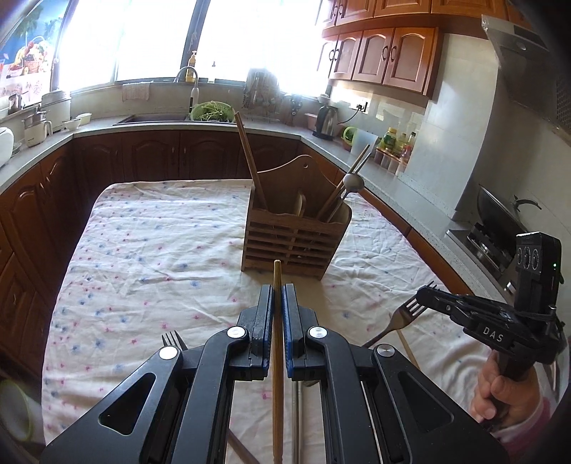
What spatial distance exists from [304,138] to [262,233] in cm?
109.8

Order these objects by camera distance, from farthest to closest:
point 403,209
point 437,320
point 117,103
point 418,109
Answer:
point 117,103 → point 418,109 → point 403,209 → point 437,320

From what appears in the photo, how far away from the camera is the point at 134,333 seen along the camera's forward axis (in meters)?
0.218

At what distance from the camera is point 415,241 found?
1.928ft

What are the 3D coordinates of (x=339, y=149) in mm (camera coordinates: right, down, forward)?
(383, -501, 1189)

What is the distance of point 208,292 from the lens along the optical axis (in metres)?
0.306

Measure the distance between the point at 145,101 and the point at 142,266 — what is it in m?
1.595

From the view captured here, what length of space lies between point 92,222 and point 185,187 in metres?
0.253

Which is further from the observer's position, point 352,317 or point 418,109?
point 418,109

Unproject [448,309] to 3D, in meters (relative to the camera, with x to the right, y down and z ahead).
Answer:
(0.163, 0.071, 0.149)

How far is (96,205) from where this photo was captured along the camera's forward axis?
40.0cm

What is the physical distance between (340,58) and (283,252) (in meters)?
1.632

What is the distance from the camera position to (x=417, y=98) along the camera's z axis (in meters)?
0.819

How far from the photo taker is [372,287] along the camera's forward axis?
38.4 cm

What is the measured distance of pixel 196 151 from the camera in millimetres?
1143

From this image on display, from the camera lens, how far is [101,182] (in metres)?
1.017

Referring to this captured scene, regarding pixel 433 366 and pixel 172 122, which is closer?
pixel 433 366

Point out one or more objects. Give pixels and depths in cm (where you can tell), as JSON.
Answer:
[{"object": "wooden chopstick", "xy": [277, 343]}, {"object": "fork", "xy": [403, 316], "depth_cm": 19.0}]
